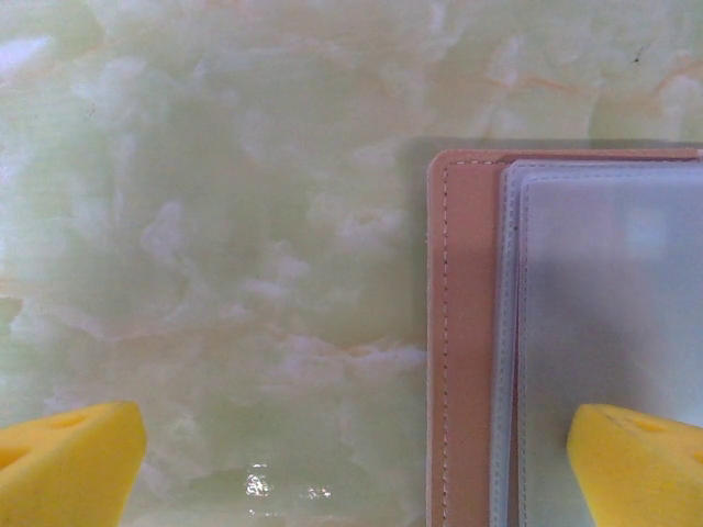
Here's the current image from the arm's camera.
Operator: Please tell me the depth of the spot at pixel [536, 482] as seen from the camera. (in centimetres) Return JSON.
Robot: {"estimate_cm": 9.8}
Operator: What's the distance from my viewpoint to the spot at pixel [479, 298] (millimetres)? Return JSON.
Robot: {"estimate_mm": 95}
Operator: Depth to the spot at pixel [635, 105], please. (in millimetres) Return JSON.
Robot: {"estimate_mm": 101}
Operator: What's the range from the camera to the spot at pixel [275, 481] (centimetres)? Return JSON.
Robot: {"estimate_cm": 10.5}
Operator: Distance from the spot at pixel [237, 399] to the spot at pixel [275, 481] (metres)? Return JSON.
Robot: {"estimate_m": 0.022}
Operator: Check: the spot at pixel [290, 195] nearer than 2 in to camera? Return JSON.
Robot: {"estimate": false}
